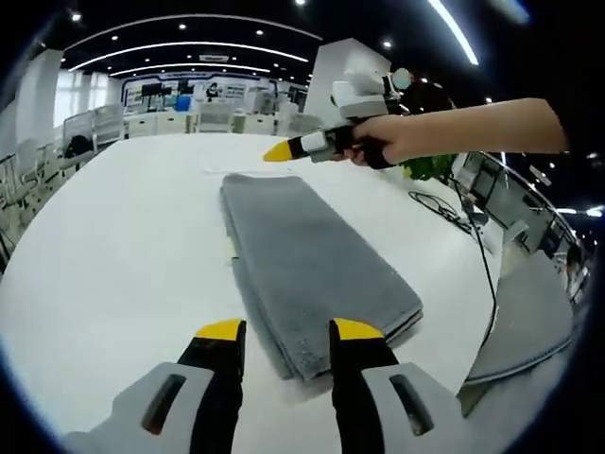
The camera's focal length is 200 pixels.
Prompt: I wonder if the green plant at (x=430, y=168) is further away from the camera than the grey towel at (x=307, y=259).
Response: Yes.

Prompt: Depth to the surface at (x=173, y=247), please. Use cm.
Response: I'd estimate 21.4 cm.

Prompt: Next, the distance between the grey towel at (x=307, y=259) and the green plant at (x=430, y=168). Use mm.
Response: Around 694 mm, point to point.

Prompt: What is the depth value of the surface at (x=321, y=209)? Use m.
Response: The surface at (x=321, y=209) sits about 0.344 m away.

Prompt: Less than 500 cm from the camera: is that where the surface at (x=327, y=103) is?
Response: Yes.

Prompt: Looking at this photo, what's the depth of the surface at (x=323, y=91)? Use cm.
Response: 297.7 cm or so.

